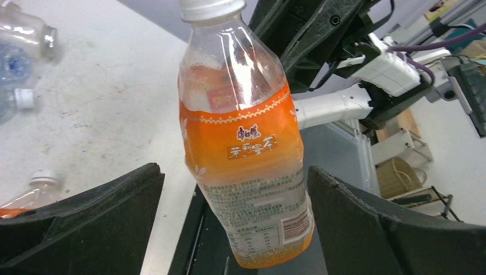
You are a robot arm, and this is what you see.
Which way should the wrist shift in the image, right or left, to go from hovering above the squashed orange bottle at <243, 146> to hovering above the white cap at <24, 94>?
left
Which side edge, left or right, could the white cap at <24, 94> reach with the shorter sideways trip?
left
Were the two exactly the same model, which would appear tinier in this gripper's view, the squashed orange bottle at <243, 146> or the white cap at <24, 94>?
the white cap
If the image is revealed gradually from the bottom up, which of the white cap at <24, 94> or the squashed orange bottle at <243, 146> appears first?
the squashed orange bottle
